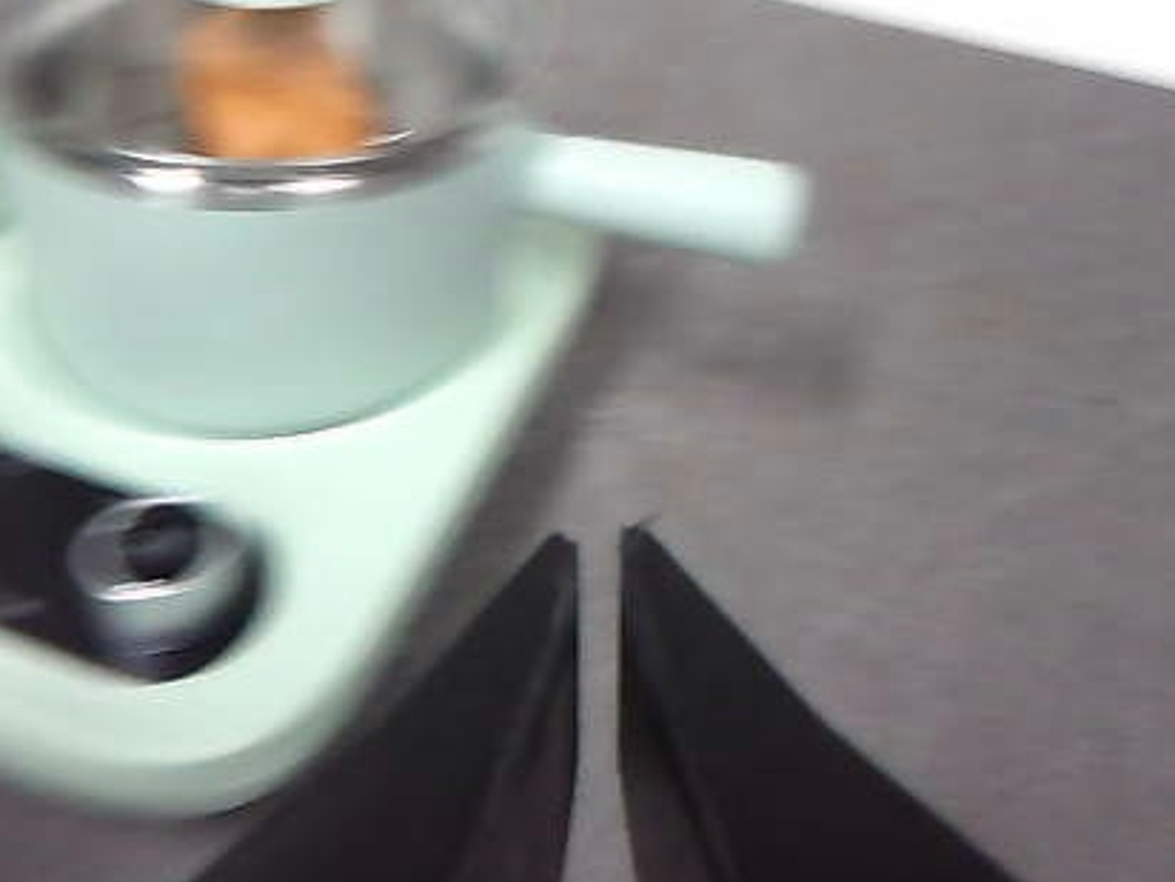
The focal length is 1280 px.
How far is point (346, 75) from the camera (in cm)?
37.1
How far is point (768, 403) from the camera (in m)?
0.48
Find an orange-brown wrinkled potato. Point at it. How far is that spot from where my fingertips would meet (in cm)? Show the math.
Where the fingertips would meet: pixel (603, 575), depth ≈ 12.3 cm
Orange-brown wrinkled potato: pixel (269, 92), depth ≈ 35.8 cm
Forward = object depth - fingertip depth = 35.8 - 12.3 = 23.5 cm
Right of the fingertips ≈ -9.1 cm
Down from the fingertips ≈ -7.8 cm
Total distance = sqrt(forward^2 + right^2 + down^2) = sqrt(23.5^2 + (-9.1)^2 + (-7.8)^2) = 26.4 cm
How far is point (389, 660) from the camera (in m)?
0.38
